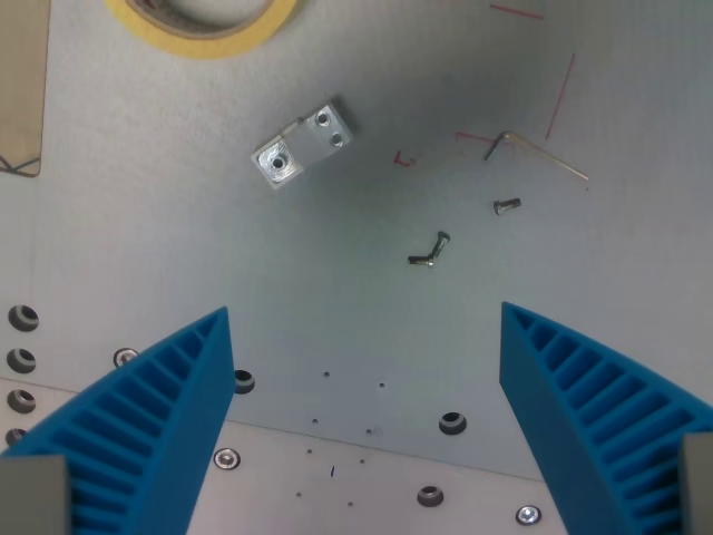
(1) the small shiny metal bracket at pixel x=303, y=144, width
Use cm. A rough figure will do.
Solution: about 2 cm
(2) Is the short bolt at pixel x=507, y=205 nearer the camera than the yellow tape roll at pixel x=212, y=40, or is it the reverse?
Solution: the yellow tape roll
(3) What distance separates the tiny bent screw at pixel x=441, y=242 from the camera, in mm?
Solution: about 390 mm
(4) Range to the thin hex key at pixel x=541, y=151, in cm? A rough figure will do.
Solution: about 37 cm
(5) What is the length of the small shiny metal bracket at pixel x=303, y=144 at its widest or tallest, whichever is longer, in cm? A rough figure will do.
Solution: about 5 cm
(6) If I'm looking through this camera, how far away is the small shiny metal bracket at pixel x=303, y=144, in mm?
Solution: about 346 mm
